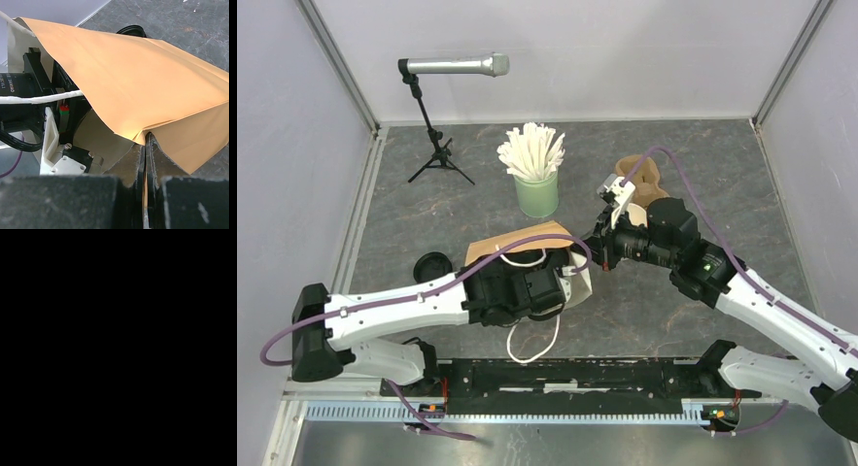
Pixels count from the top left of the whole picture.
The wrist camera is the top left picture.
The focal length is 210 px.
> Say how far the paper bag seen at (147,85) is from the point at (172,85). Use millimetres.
around 25 mm
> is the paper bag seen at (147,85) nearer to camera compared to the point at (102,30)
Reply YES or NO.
YES
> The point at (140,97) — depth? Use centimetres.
around 15.5 cm
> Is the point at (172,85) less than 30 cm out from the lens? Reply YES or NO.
YES
